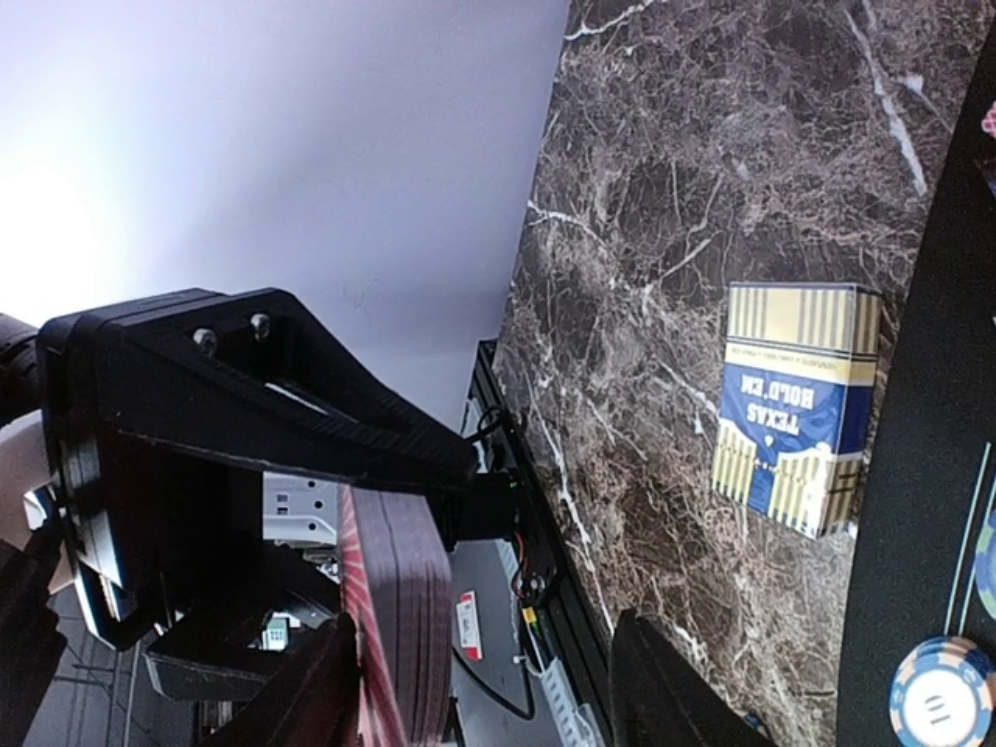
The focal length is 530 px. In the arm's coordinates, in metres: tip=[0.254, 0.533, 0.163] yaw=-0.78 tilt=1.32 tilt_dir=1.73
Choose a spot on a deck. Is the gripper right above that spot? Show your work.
Deck: pixel (397, 623)
Where the gripper would land: (899, 545)
Offset right in the picture ≈ 0.010 m (measured parallel to the ground, though from here the point appears left of the landing spot)
Offset up in the picture ≈ 0.008 m (measured parallel to the ground, though from here the point appears below the landing spot)
Picture right, in the arm's axes = (cos(yaw), sin(yaw)) = (cos(-0.78), sin(-0.78)) = (0.711, -0.703)
Picture up, in the arm's axes = (-sin(yaw), cos(yaw)) = (0.703, 0.711)
Move = offset right · picture right + offset up · picture up = 0.010 · (0.711, -0.703) + 0.008 · (0.703, 0.711) = (0.013, -0.001) m
Target = tip + move = (0.254, 0.533) + (0.013, -0.001) = (0.267, 0.532) m
Distance to move = √(0.013² + (-0.001)²) = 0.013 m
Lined up (within 0.02 m)? 0.013 < 0.02, so yes
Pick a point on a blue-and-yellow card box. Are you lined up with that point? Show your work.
Blue-and-yellow card box: pixel (796, 405)
Where the gripper would land: (899, 545)
Offset right in the picture ≈ -0.034 m
Offset up in the picture ≈ 0.053 m
Picture right, in the arm's axes = (cos(yaw), sin(yaw)) = (cos(-0.78), sin(-0.78)) = (0.711, -0.703)
Picture up, in the arm's axes = (-sin(yaw), cos(yaw)) = (0.703, 0.711)
Move = offset right · picture right + offset up · picture up = -0.034 · (0.711, -0.703) + 0.053 · (0.703, 0.711) = (0.013, 0.062) m
Target = tip + move = (0.254, 0.533) + (0.013, 0.062) = (0.267, 0.595) m
Distance to move = √(0.013² + 0.062²) = 0.063 m
Lined up (within 0.02 m)? 0.063 ≥ 0.02, so no
